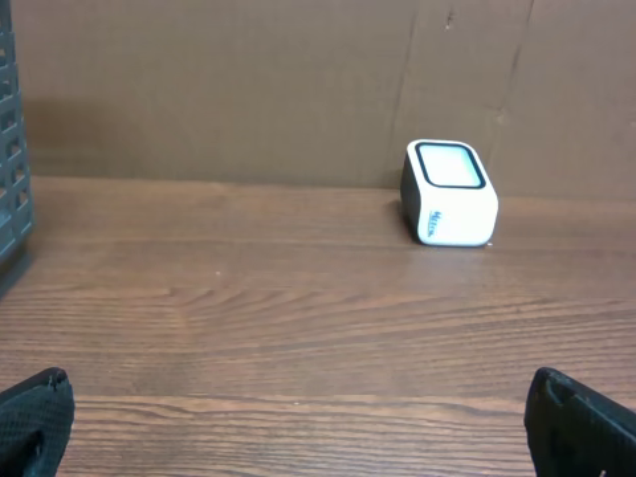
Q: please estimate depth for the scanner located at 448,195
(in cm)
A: I'd say 48.5 cm.
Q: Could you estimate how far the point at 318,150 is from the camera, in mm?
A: It's 610 mm away.
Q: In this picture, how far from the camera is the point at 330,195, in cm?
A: Roughly 60.4 cm from the viewpoint.
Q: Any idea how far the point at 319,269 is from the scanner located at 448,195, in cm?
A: About 16.8 cm.
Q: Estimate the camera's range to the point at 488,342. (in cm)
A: About 37.0 cm from the camera.
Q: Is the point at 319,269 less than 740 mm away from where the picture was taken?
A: Yep.
